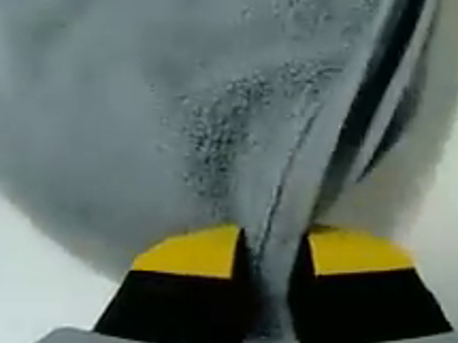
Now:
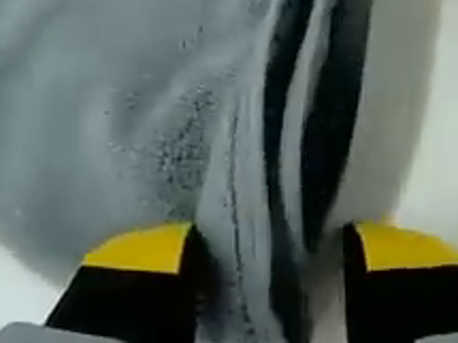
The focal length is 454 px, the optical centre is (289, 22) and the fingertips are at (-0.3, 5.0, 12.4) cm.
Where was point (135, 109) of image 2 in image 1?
[176, 89]
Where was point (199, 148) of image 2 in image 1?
[240, 133]
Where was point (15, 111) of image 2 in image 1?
[49, 78]
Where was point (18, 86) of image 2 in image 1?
[53, 53]
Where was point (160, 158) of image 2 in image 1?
[200, 139]
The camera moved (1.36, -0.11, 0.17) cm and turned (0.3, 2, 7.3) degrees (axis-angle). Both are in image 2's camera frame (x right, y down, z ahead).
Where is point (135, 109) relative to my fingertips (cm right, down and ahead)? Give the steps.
In image 1: (176, 89)
Lens distortion: too large to triangulate
Depth by eye ≈ 14.1 cm
Right of the camera ≈ -5.1 cm
Down from the camera ≈ 2.9 cm
Offset = (right, down, depth) - fingertips = (-5.1, 2.9, 14.1) - (-0.3, 5.0, 12.4) = (-4.8, -2.1, 1.7) cm
Between the fingers? no
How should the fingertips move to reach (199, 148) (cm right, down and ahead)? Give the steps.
In image 1: (240, 133)
Lens distortion: too large to triangulate
Depth by eye ≈ 13.1 cm
Right of the camera ≈ -2.7 cm
Down from the camera ≈ 3.8 cm
Offset = (right, down, depth) - fingertips = (-2.7, 3.8, 13.1) - (-0.3, 5.0, 12.4) = (-2.4, -1.2, 0.7) cm
Between the fingers? maybe
